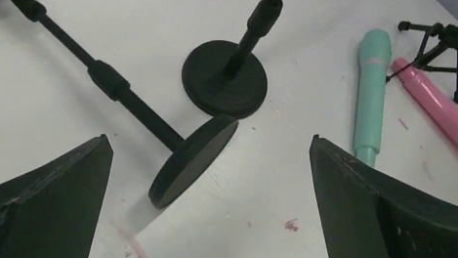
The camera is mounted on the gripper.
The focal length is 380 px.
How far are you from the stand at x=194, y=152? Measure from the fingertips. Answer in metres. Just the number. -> 0.162
